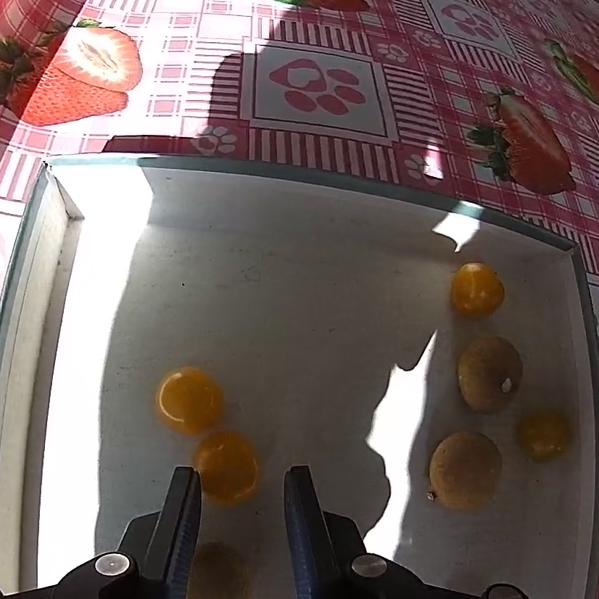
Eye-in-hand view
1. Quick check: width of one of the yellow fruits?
Around 22 millimeters across.
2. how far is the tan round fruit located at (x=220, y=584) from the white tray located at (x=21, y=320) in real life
About 99 millimeters, straight-line.
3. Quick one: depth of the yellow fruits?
About 132 millimeters from the camera.
